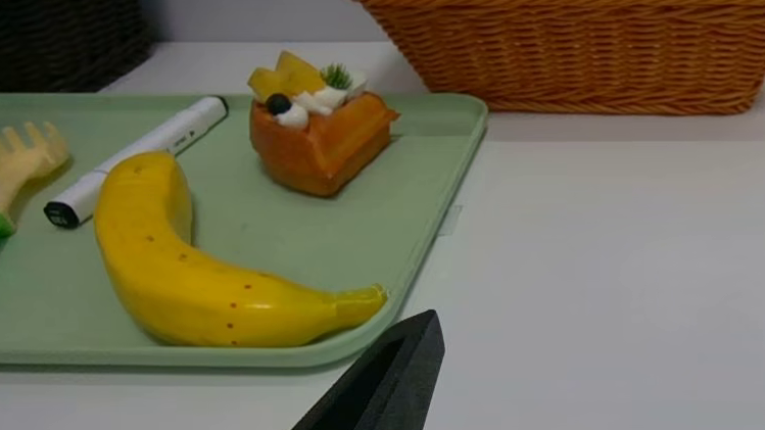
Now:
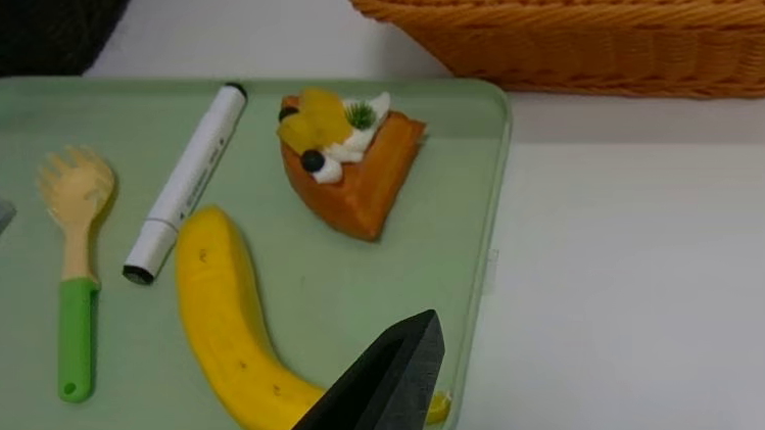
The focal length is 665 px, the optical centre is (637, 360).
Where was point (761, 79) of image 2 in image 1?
[729, 89]
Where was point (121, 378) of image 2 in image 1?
[1, 298]
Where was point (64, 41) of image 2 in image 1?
[61, 68]
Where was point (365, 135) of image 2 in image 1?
[337, 94]
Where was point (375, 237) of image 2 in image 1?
[332, 194]
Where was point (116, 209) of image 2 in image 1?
[61, 179]
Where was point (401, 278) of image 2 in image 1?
[353, 223]
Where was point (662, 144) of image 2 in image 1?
[633, 141]
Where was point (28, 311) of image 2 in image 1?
out of view
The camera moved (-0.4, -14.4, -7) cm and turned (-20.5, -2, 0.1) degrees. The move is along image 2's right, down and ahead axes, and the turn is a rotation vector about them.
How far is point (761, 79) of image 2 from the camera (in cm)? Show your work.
In image 1: (729, 89)
Lens distortion: small
Corrected for the turn = (729, 89) rotated by (20.5, 2, -0.1) degrees = (779, -257)
Disparity in y = -257 − 79 = -336 px
Pixels from centre = -257 − 360 = -617 px
Depth = (focal length × move down − pixels from centre × move ahead) / disparity = (665 × (-14.4) − (-617) × (-7)) / (-336) = (-9576 − 4319) / (-336) = -13895 / (-336) = 41.4 cm
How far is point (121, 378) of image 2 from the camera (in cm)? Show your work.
In image 1: (1, 298)
Lens distortion: small
Corrected for the turn = (1, 298) rotated by (20.5, 2, -0.1) degrees = (-18, 46)
Disparity in y = 46 − 378 = -332 px
Pixels from centre = 46 − 360 = -314 px
Depth = (focal length × move down − pixels from centre × move ahead) / disparity = (665 × (-14.4) − (-314) × (-7)) / (-332) = (-9576 − 2198) / (-332) = -11774 / (-332) = 35.5 cm
